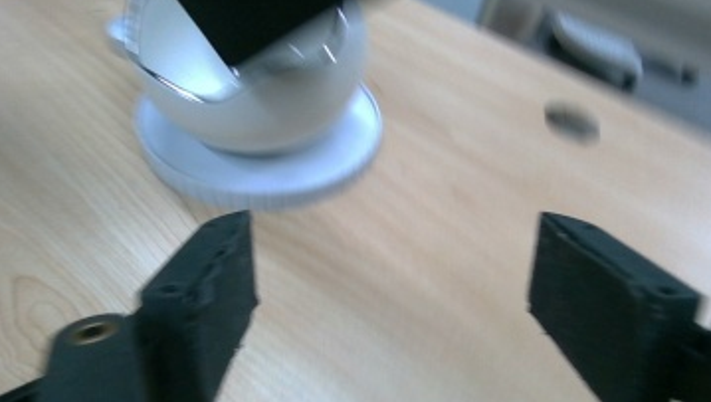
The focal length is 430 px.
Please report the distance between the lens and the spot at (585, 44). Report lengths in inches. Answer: 62.7 inches
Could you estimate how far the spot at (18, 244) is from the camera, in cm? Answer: 22.2 centimetres
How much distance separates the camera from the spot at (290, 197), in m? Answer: 0.259 metres
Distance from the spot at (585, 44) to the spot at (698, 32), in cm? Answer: 58.1 centimetres
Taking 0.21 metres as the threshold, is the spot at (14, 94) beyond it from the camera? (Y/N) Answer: Y
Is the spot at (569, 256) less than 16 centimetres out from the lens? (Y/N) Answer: Y
